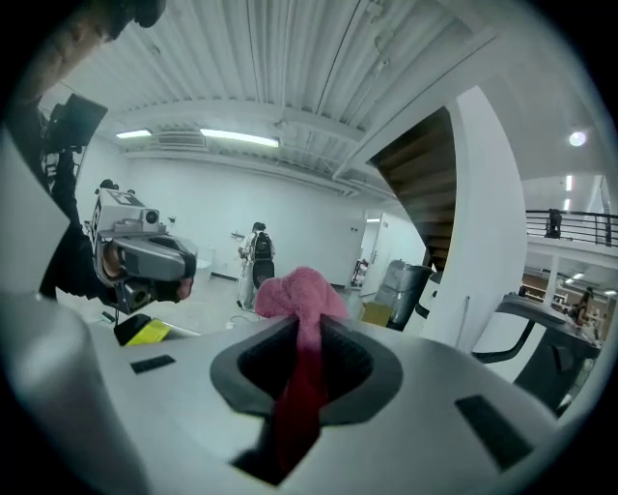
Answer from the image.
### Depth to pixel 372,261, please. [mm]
3277 millimetres

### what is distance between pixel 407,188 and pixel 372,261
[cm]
188.3 centimetres

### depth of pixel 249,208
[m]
3.030 metres

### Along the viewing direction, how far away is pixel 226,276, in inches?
120.3 inches

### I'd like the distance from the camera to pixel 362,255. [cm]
369.9 centimetres

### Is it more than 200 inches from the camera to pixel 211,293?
no

